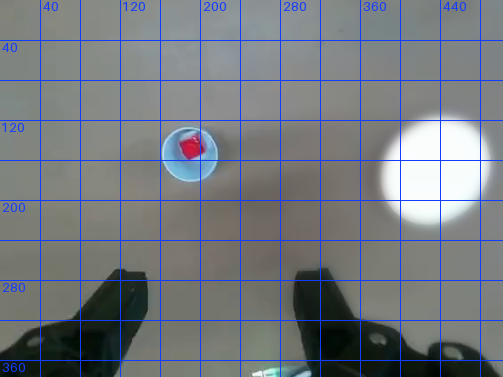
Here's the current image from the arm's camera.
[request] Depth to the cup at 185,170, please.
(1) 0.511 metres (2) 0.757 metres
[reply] 1
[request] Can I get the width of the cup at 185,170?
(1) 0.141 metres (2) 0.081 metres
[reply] 2
